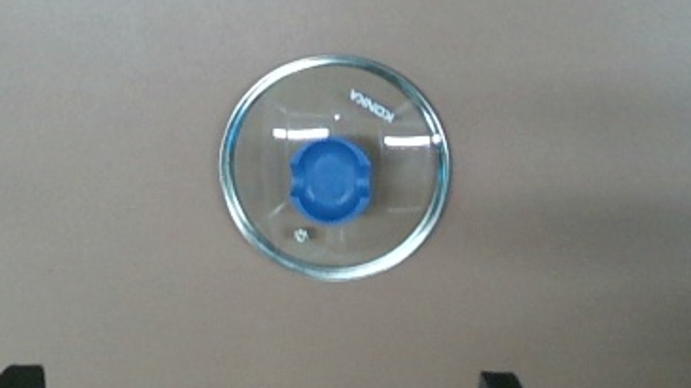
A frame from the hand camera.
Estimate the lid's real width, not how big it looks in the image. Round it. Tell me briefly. Approximately 0.17 meters.
